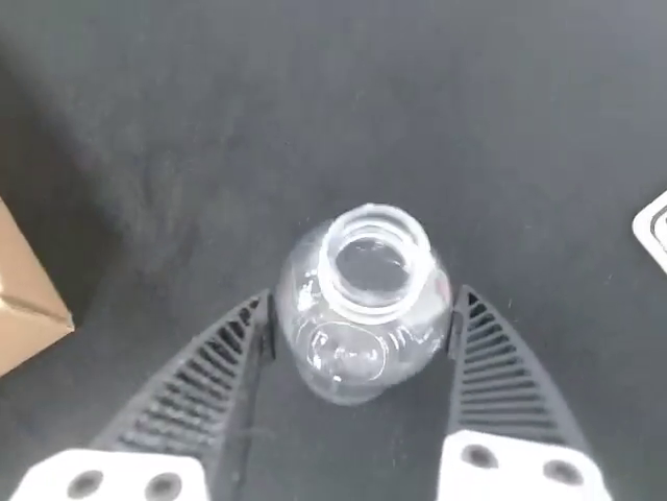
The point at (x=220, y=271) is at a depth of 0.19 metres.
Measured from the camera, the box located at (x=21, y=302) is 0.15 metres away.
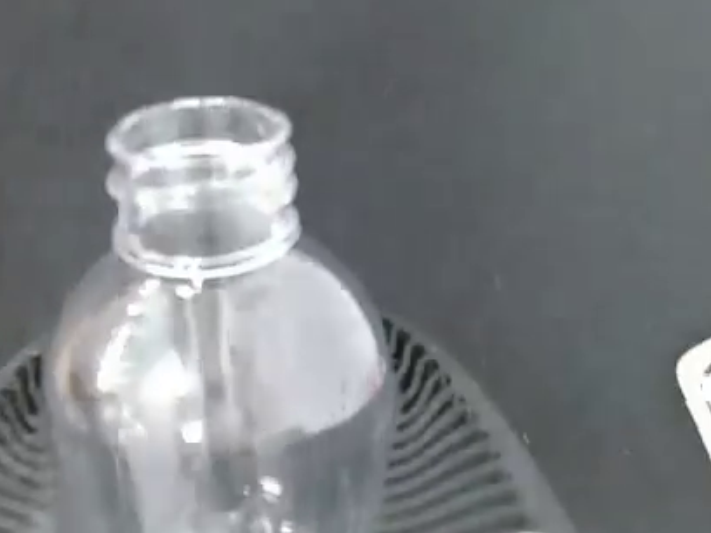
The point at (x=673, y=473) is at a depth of 0.23 metres.
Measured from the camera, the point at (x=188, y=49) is 0.20 metres away.
